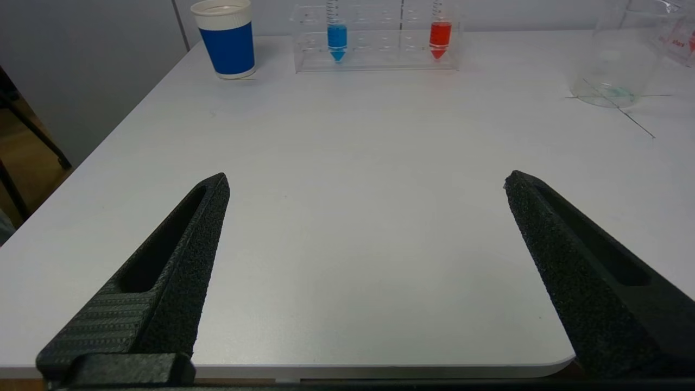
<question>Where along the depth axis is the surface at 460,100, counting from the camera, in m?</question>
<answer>0.450 metres or so.</answer>
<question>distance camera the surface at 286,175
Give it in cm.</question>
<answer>It's about 34.6 centimetres away.</answer>
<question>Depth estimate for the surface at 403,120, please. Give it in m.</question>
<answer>Depth: 0.417 metres.</answer>
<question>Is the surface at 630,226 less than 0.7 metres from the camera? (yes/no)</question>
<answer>Yes.</answer>
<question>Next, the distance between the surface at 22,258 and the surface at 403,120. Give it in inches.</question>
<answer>Around 15.1 inches.</answer>
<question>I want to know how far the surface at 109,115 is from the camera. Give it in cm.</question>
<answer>Maybe 87.5 centimetres.</answer>
